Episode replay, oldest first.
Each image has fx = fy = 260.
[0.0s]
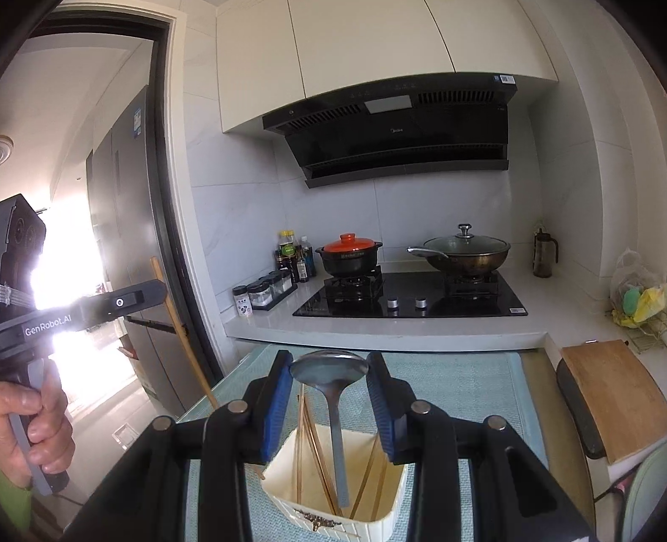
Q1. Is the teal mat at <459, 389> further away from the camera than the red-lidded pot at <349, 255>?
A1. No.

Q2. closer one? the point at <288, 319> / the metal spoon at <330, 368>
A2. metal spoon at <330, 368>

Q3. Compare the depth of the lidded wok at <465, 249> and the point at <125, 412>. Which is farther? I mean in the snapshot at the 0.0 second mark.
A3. point at <125, 412>

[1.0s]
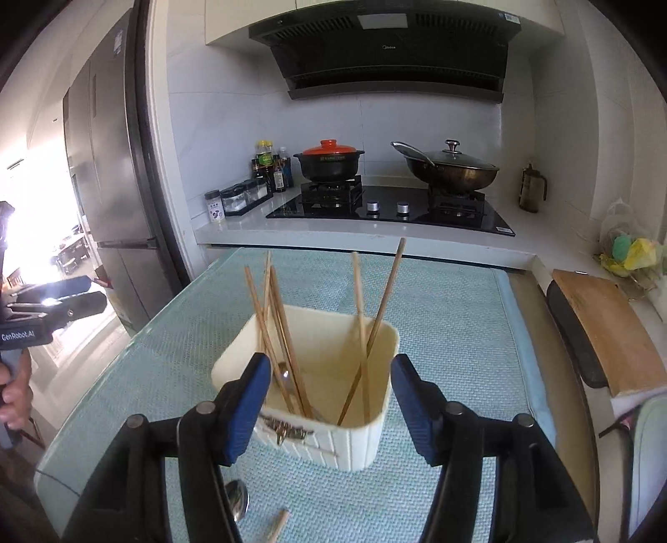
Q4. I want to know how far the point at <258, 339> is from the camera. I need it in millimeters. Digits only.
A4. 280

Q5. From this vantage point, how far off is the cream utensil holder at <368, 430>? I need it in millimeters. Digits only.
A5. 165

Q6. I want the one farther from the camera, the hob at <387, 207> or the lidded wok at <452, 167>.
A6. hob

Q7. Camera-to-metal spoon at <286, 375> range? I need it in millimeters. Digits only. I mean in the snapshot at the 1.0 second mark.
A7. 273

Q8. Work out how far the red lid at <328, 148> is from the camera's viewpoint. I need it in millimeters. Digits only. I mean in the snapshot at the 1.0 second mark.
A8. 769

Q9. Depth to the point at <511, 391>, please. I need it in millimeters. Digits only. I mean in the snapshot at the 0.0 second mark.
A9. 416

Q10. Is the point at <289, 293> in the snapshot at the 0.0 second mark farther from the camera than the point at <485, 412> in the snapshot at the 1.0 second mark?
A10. Yes.

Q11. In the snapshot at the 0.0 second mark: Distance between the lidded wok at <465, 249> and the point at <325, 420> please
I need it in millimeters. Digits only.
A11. 610

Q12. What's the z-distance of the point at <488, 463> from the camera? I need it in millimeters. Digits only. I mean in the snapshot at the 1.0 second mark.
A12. 207

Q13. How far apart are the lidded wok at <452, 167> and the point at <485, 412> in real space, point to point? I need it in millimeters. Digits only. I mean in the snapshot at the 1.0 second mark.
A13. 613

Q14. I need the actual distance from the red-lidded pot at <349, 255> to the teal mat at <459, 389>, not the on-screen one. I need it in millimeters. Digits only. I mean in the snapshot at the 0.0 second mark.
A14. 558

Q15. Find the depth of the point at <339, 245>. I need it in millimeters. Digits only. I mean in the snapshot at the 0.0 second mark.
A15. 935

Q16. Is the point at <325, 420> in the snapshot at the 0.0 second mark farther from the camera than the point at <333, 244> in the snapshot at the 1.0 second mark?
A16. No.

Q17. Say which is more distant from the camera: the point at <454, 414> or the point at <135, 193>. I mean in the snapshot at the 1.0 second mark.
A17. point at <135, 193>

